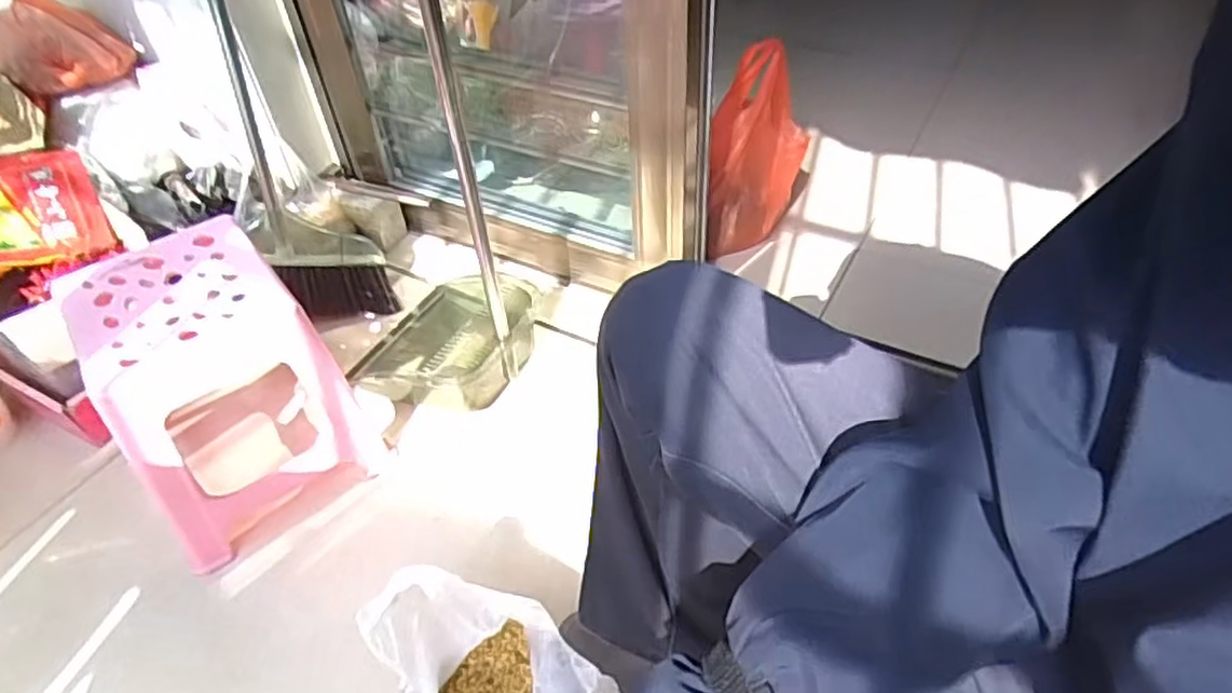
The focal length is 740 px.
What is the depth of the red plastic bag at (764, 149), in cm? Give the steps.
Edges: (762, 41), (755, 247)
True size: about 35.1 cm
Size in the image = sqrt((762 - 755)^2 + (247 - 41)^2) = 206 px
Depth = focal length * true size / size in the image = 740 * 35.1 / 206 = 126.1 cm
